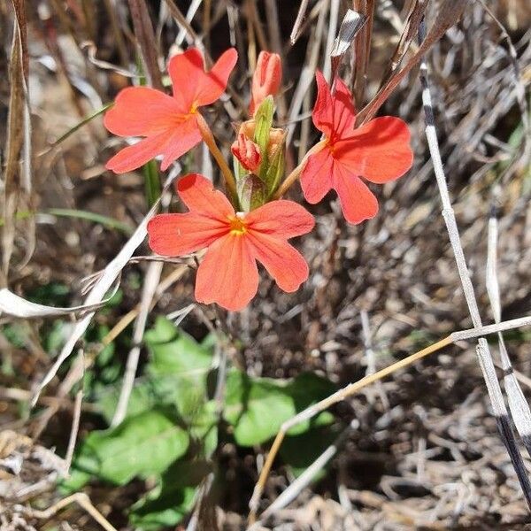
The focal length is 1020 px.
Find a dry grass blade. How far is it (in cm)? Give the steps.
Pixel: (103, 288)
Edges: (32, 402), (175, 172)
Span in pixels = sqrt((175 - 32)^2 + (402 - 172)^2) = 271 px
Actual span ≈ 7.1 cm
Depth = focal length * actual span / span in pixels = 1020 * 7.1 / 271 = 26.7 cm
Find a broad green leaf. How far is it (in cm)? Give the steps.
Pixel: (167, 374)
Edges: (107, 419), (210, 340)
Span in pixels = sqrt((210 - 107)^2 + (419 - 340)^2) = 130 px
Actual span ≈ 4.1 cm
Depth = focal length * actual span / span in pixels = 1020 * 4.1 / 130 = 32.2 cm
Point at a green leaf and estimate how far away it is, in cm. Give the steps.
Pixel: (134, 448)
Edges: (75, 465), (185, 432)
Span in pixels = sqrt((185 - 75)^2 + (465 - 432)^2) = 115 px
Actual span ≈ 3.3 cm
Depth = focal length * actual span / span in pixels = 1020 * 3.3 / 115 = 29.3 cm
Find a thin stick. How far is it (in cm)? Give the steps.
Pixel: (325, 406)
Edges: (249, 502), (449, 335)
Span in pixels = sqrt((449 - 249)^2 + (502 - 335)^2) = 261 px
Actual span ≈ 6.7 cm
Depth = focal length * actual span / span in pixels = 1020 * 6.7 / 261 = 26.2 cm
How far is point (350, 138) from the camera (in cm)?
25.0
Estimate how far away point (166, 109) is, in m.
0.26
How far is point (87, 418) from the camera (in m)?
0.35
